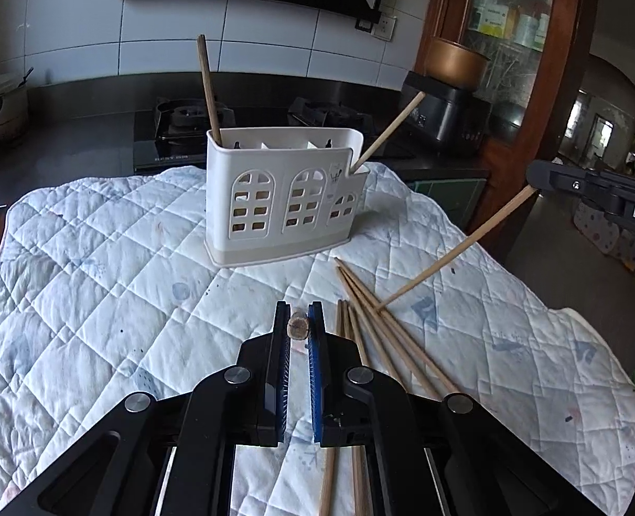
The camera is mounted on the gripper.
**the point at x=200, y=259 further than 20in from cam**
No.

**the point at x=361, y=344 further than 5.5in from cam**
Yes.

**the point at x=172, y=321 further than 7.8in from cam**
Yes.

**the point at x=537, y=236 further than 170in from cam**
No.

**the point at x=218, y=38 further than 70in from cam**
No.

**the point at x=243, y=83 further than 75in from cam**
No.

